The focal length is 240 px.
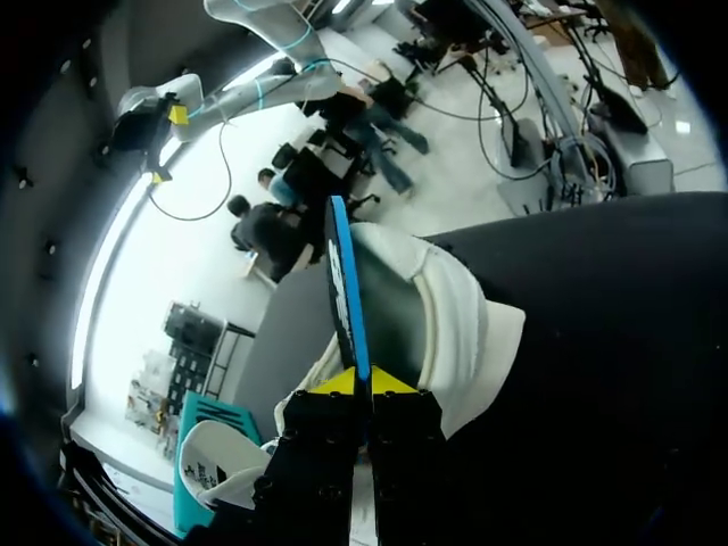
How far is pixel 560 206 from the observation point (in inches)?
26.61

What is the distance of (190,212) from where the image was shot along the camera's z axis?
2314 mm

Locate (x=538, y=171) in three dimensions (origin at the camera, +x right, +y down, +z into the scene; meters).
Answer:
(0.607, -0.377, 0.613)

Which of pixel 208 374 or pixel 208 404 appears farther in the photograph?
pixel 208 374

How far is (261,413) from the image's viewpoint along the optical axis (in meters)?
0.40

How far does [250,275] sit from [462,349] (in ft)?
10.01

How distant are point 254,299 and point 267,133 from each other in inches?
95.02

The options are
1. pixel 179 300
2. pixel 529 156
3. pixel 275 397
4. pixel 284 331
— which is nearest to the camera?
pixel 275 397

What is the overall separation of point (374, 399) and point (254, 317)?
3.07 m

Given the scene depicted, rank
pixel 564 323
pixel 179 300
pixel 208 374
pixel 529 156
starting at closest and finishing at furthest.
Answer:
pixel 564 323 → pixel 529 156 → pixel 208 374 → pixel 179 300

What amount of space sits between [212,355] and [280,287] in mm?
2055

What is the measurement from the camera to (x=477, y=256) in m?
0.20

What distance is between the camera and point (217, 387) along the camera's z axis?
2.40 meters

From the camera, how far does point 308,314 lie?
0.43 metres

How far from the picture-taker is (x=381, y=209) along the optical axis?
2.26 meters

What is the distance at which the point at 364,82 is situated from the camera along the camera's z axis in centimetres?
345.1

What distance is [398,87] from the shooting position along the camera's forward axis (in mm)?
3038

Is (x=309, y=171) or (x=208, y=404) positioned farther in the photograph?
(x=309, y=171)

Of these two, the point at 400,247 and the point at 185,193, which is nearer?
the point at 400,247

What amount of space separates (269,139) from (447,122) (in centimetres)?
245.8

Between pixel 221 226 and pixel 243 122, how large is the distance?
5.461ft

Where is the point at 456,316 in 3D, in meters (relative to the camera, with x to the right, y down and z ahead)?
(0.044, 0.018, 0.109)

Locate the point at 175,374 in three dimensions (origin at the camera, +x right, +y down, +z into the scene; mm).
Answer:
(-2002, 1014, 1809)
